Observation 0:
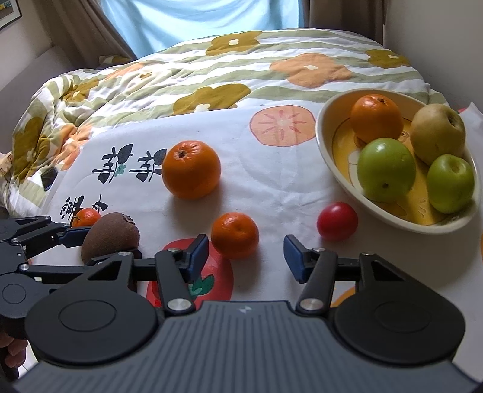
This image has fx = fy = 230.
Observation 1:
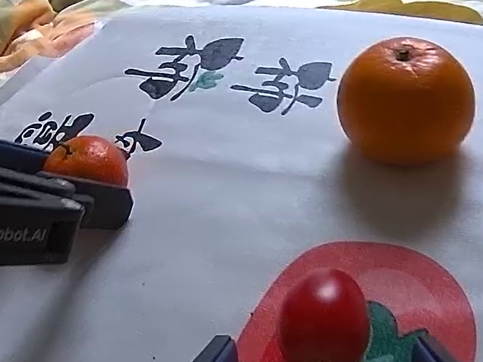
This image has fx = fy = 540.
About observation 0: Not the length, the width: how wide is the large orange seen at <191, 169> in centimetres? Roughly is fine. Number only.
6
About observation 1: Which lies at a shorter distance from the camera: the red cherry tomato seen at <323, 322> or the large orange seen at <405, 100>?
red cherry tomato
